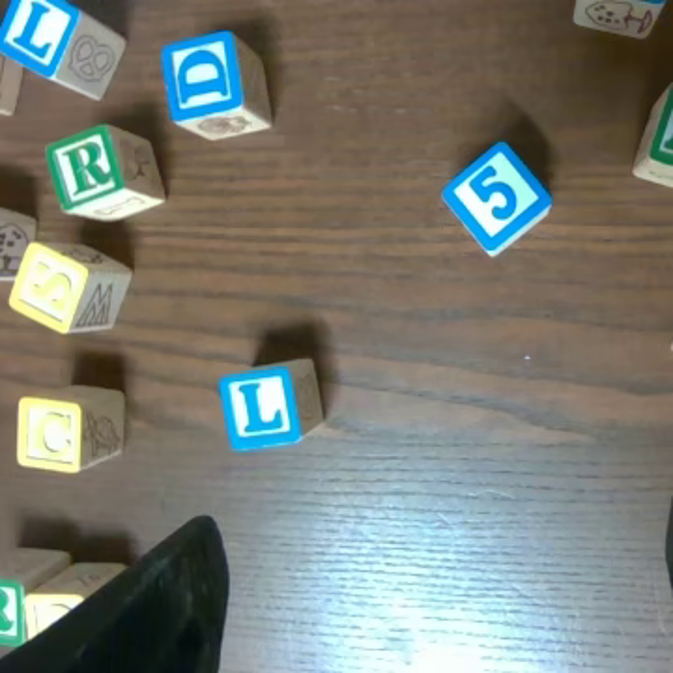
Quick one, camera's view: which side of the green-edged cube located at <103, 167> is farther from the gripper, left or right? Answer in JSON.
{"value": "left"}
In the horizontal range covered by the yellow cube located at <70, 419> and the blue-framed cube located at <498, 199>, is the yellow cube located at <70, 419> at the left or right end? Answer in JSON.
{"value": "left"}
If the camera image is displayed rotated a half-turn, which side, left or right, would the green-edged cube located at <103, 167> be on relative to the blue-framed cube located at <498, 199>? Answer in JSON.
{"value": "right"}
